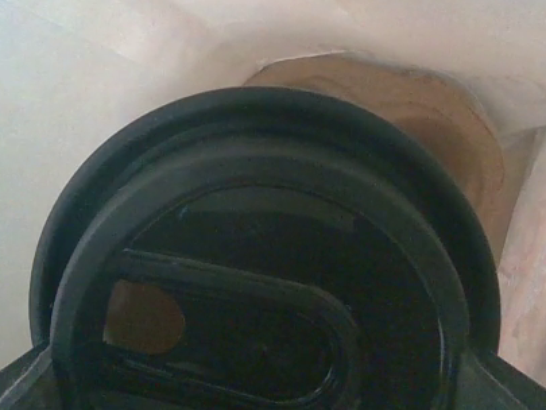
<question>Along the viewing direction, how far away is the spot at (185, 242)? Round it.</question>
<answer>It's roughly 8 centimetres from the lens.</answer>
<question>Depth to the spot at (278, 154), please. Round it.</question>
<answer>That's 8 centimetres.</answer>
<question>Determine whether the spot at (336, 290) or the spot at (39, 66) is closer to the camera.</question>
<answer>The spot at (336, 290), I think.</answer>
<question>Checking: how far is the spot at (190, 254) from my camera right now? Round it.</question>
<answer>Looks like 8 centimetres.</answer>
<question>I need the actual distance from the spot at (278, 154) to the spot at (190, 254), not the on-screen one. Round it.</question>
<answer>Close to 2 centimetres.</answer>
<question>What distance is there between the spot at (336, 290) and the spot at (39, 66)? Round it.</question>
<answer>It's about 13 centimetres.</answer>
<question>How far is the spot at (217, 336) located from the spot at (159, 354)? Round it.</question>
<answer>Roughly 1 centimetre in a straight line.</answer>
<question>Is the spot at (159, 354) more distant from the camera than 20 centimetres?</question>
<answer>no</answer>
